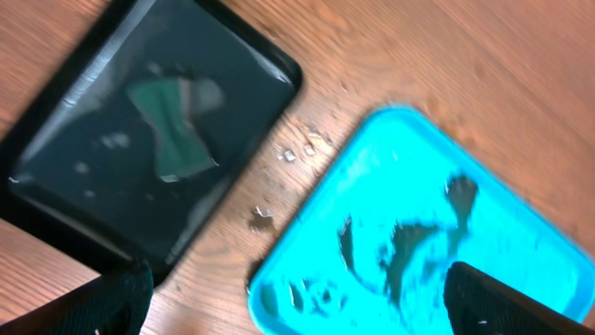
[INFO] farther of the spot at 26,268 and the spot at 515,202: the spot at 515,202
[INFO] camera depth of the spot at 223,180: 32.2 cm
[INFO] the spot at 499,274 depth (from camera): 39.4 cm
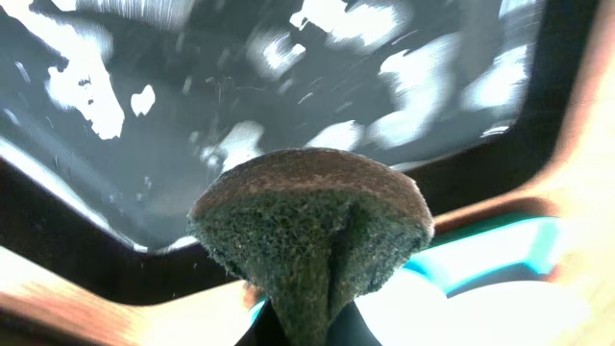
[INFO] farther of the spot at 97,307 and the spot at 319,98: the spot at 97,307
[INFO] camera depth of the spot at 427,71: 15.5 cm
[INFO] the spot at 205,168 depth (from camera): 17.5 cm
